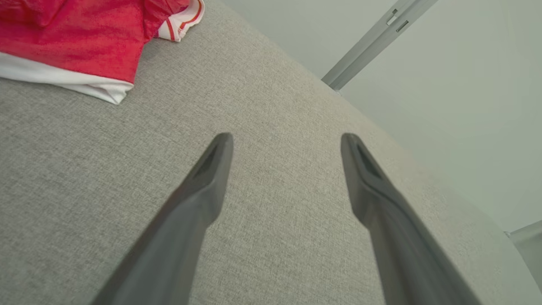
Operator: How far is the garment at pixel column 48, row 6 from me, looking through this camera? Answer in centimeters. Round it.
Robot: 15 centimeters.
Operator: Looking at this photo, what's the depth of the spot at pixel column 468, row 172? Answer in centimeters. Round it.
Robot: 91 centimeters.
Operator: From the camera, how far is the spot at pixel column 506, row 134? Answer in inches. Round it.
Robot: 31 inches.
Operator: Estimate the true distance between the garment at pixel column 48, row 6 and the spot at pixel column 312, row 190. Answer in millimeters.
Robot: 235 millimeters.
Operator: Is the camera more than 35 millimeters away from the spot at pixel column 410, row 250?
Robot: Yes.
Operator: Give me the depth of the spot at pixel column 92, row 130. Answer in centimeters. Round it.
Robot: 17 centimeters.
